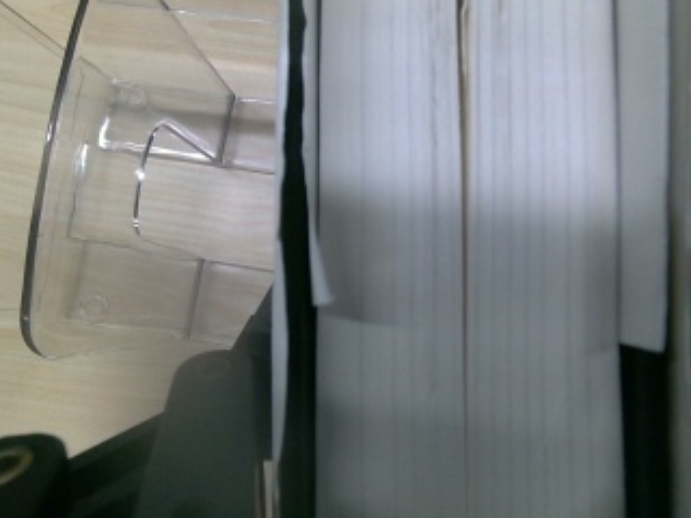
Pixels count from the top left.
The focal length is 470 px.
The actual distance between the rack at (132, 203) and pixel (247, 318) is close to four inches.
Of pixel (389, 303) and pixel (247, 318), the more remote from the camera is pixel (247, 318).
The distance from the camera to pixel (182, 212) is eleven inches.
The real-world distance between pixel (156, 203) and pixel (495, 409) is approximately ten inches.
